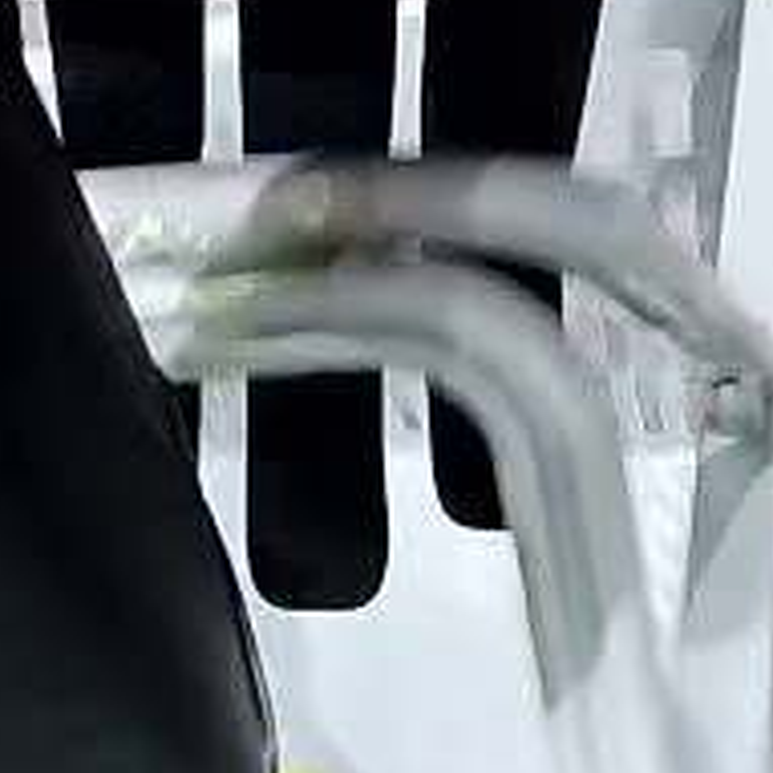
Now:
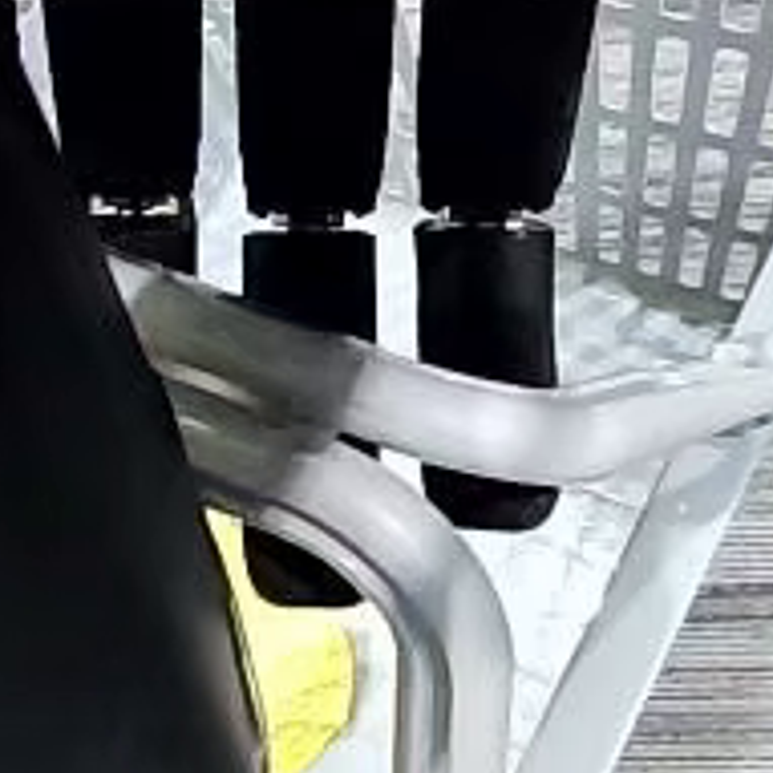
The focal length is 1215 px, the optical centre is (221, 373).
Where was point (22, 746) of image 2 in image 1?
on the gripper
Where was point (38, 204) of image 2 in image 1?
on the gripper
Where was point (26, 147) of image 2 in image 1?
on the gripper
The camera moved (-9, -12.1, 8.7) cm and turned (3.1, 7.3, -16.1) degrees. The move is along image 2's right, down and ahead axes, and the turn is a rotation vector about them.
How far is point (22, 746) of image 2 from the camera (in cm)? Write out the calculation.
In image 1: it moves with the camera, so can't triangulate
Depth by eye ≈ 8.7 cm
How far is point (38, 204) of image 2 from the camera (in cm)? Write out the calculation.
In image 1: it moves with the camera, so can't triangulate
Depth by eye ≈ 6.8 cm
